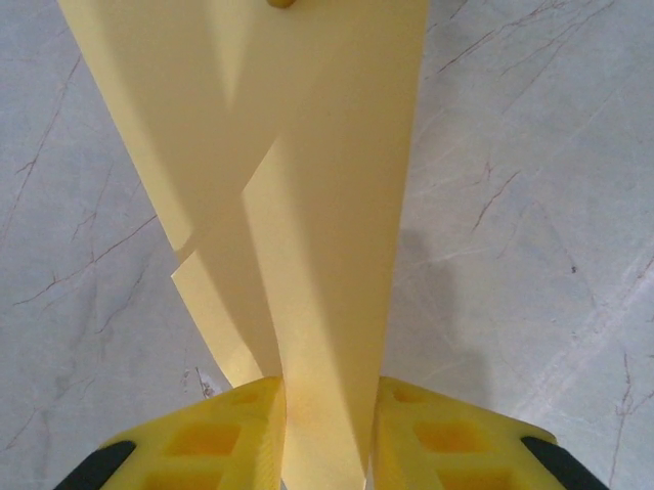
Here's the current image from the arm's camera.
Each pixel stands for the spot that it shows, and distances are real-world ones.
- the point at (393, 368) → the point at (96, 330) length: 3.5in
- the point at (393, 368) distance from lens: 4.1in
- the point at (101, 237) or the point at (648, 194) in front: the point at (648, 194)
